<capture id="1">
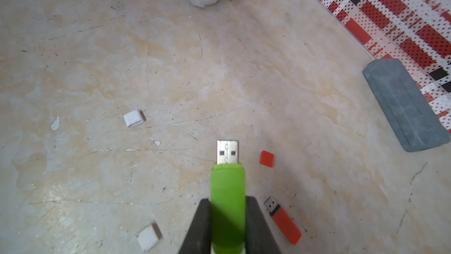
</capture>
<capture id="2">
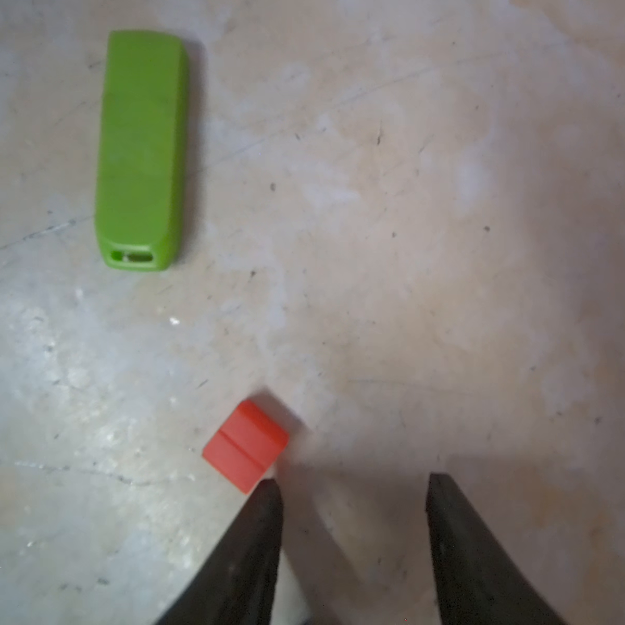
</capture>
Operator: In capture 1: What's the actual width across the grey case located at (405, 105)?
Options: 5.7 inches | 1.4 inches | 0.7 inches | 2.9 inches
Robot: 2.9 inches
